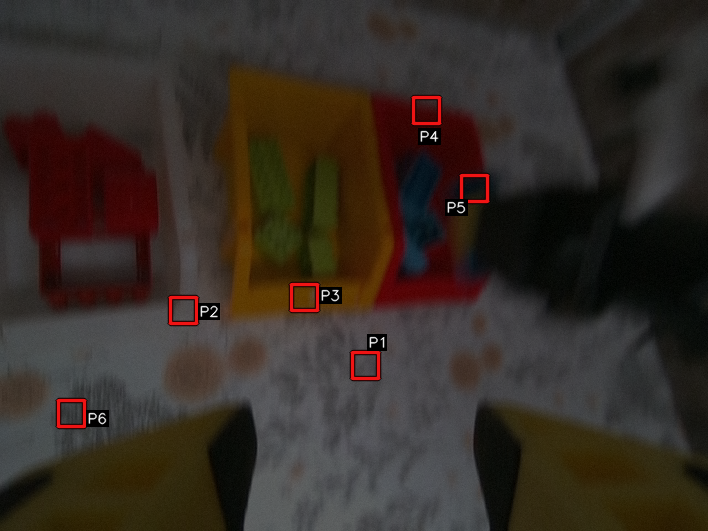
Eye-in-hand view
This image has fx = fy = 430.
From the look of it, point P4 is 395 mm from the camera.
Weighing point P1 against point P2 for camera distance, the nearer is point P2.
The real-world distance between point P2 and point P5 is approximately 200 mm.
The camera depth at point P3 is 337 mm.
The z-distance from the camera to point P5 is 237 mm.
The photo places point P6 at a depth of 282 mm.
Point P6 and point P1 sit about 224 mm from each other.
